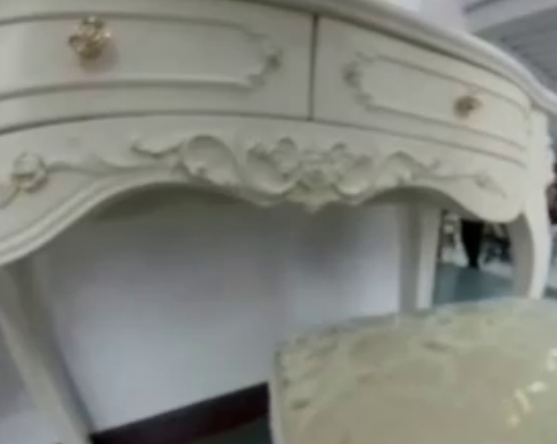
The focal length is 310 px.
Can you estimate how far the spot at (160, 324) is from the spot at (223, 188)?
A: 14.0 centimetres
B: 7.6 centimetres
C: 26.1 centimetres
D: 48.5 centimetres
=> D
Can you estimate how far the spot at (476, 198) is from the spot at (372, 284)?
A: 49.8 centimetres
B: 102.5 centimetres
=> A
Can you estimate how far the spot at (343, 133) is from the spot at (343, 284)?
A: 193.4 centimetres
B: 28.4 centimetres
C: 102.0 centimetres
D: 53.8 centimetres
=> D
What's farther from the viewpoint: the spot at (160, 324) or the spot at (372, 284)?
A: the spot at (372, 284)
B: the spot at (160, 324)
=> A
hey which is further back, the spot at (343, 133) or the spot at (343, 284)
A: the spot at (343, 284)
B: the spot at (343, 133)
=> A
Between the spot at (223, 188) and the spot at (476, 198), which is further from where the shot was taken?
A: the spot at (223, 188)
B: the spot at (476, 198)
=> B
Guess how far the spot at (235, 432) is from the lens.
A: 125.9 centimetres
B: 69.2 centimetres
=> B
